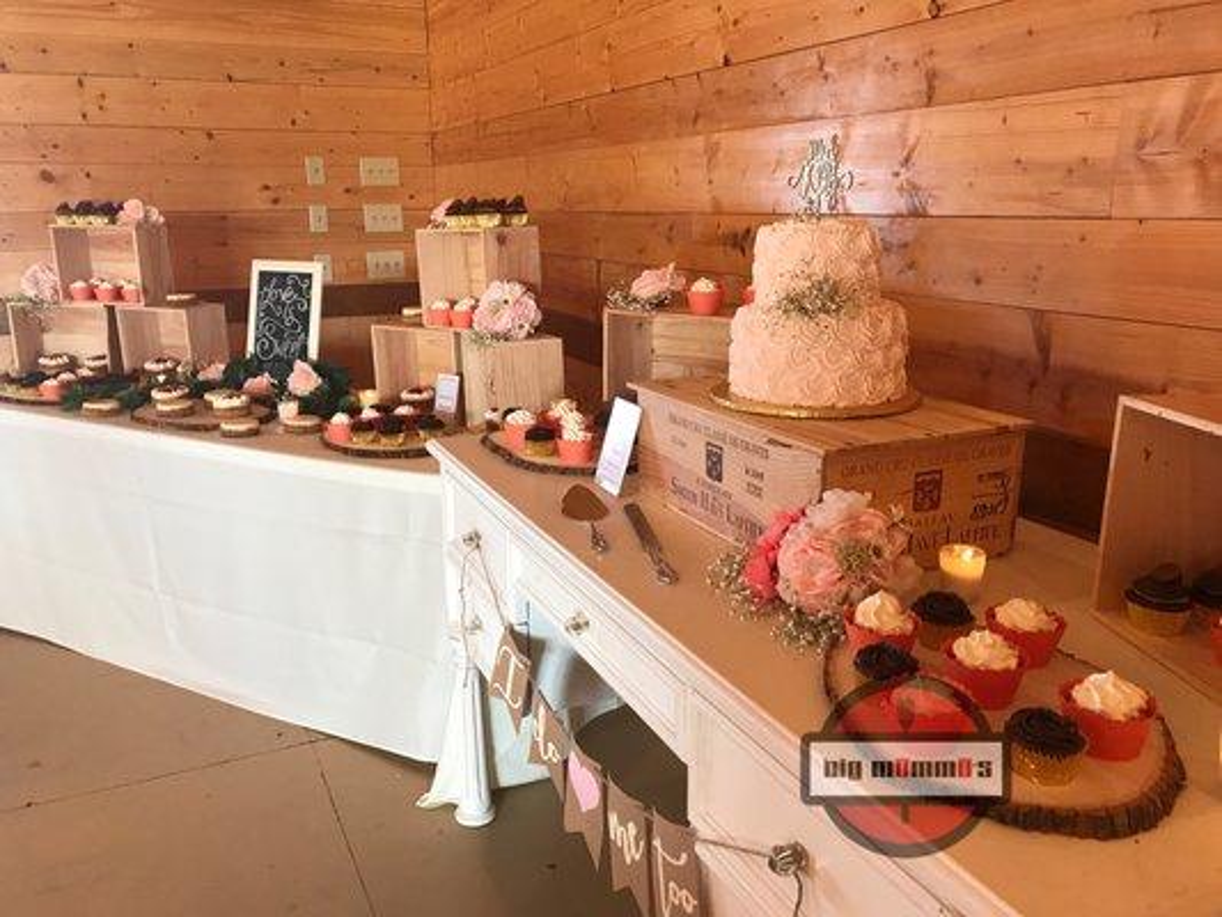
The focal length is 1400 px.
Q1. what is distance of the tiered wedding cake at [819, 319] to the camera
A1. The tiered wedding cake at [819, 319] sits about 1.73 m away.

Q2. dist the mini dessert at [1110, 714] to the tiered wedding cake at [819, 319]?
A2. About 0.65 m, straight-line.

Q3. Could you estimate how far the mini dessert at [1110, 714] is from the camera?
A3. 1.25 m, roughly.

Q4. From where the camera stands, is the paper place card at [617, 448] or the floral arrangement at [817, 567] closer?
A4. The floral arrangement is nearer.

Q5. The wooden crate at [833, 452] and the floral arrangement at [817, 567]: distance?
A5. Straight line: 0.17 m.

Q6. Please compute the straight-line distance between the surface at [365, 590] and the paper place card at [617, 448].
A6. Roughly 0.94 m in a straight line.

